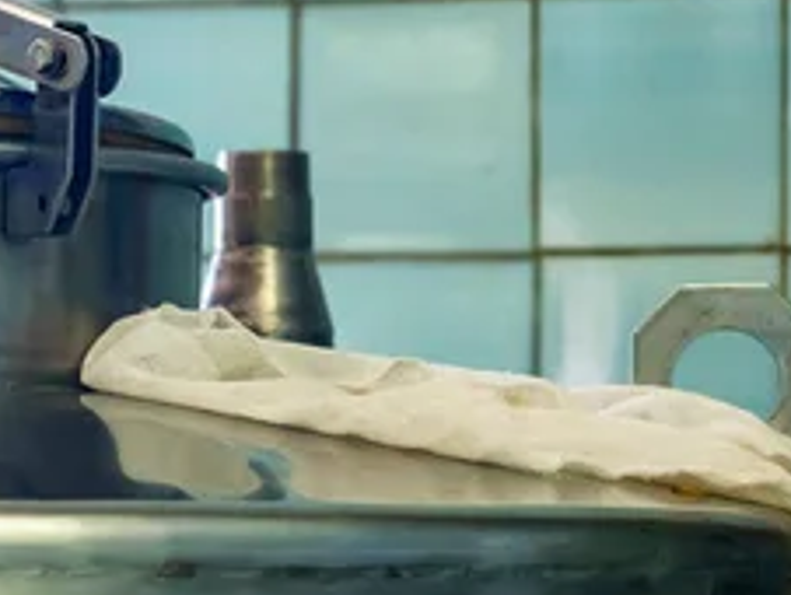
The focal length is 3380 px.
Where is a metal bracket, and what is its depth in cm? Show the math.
Location: (75, 159)
Edges: (40, 236), (78, 22)
Apparent size = √((78 - 40)² + (236 - 22)²) = 217 px
True size ≈ 8.9 cm
Depth = focal length × true size / apparent size = 3380 × 8.9 / 217 = 138.6 cm
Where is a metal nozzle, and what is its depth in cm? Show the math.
Location: (271, 250)
Edges: (257, 152), (285, 341)
Apparent size = √((285 - 257)² + (341 - 152)²) = 191 px
True size ≈ 9.1 cm
Depth = focal length × true size / apparent size = 3380 × 9.1 / 191 = 161.0 cm
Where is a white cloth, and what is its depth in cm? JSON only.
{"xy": [547, 449], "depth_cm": 133.8}
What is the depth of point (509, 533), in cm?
123.6
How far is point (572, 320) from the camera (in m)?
2.066
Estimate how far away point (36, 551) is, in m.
1.195
